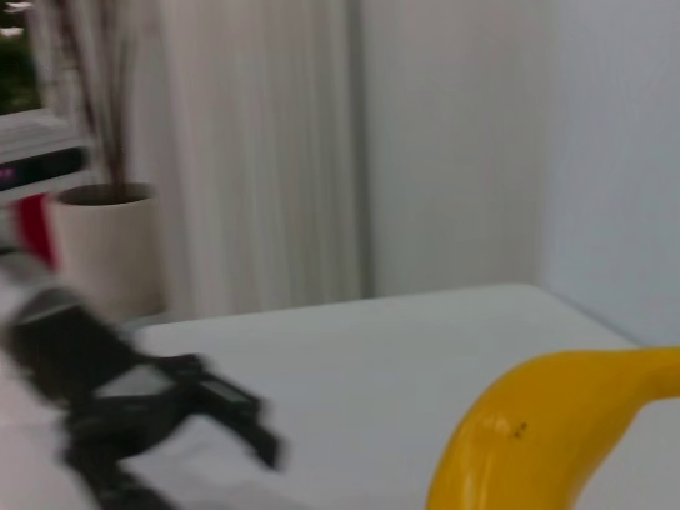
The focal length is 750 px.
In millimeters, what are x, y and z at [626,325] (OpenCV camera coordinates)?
(253, 63, 677)

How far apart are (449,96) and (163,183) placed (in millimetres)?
861

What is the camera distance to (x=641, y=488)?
464 mm

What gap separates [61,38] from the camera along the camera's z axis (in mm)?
2204

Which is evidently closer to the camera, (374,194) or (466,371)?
(466,371)

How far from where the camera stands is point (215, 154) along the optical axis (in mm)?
1786

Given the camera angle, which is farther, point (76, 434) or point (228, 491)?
point (228, 491)

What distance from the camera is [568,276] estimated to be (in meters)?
0.760

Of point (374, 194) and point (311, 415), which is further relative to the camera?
point (374, 194)

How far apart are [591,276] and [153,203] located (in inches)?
68.62

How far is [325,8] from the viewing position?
1735 millimetres

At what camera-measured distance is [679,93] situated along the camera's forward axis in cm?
58.4

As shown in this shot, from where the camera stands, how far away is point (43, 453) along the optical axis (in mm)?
514

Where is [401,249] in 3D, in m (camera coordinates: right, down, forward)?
(0.138, -0.012, 1.684)

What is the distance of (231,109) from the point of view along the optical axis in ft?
5.766

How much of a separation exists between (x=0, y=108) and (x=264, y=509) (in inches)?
117.94

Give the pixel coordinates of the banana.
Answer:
[544,453]

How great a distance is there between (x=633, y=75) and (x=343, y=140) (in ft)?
4.022
